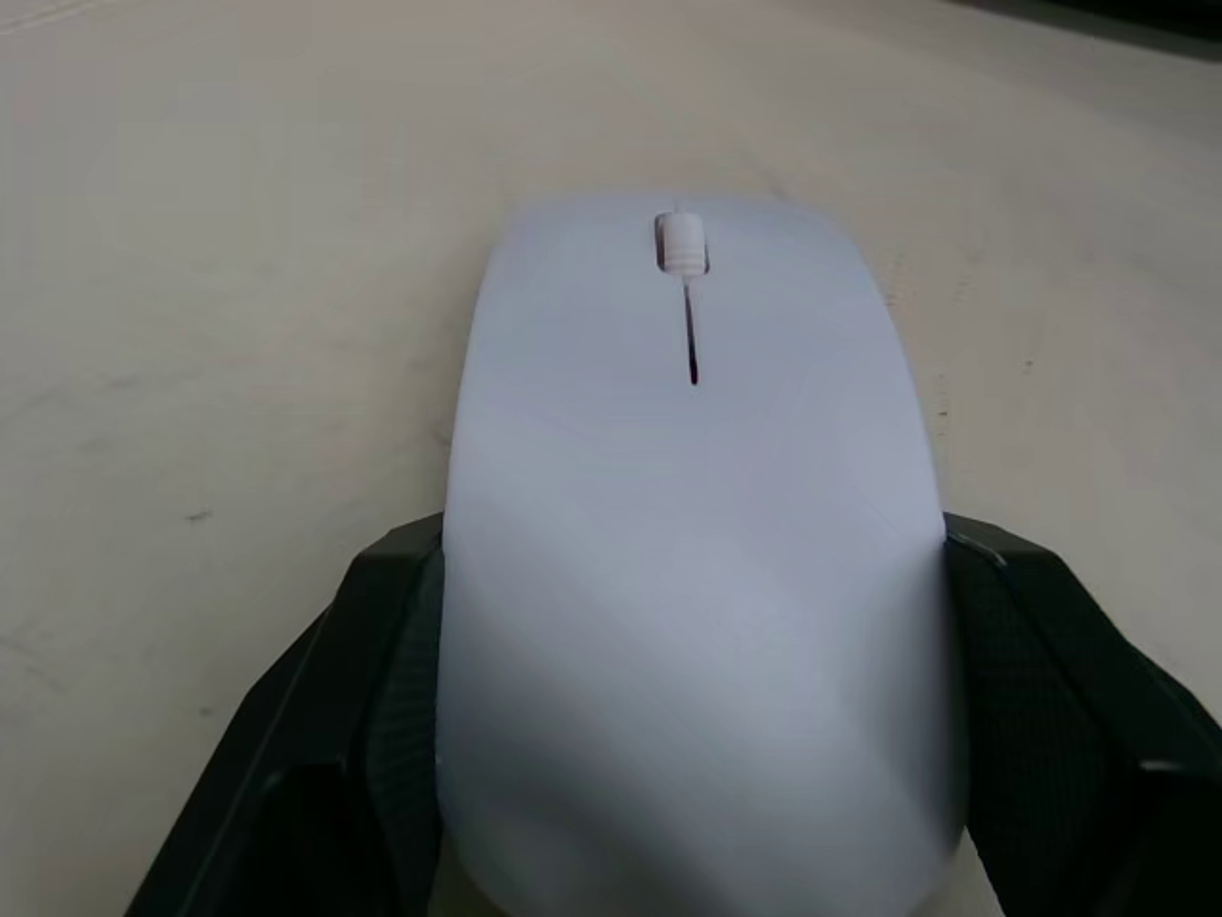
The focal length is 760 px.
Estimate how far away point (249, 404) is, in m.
0.11
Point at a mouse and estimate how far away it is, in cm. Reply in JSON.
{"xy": [701, 698], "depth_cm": 7.1}
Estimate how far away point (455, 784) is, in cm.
7.4
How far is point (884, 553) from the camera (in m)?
0.08
